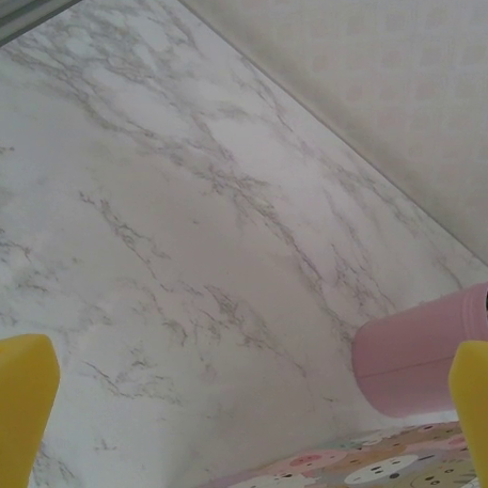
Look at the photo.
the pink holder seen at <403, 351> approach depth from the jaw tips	22.3 cm.
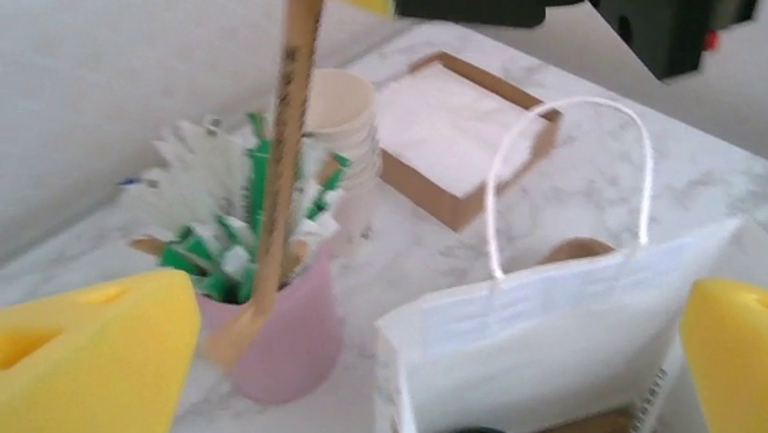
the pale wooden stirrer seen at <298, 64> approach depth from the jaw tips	6.3 cm.
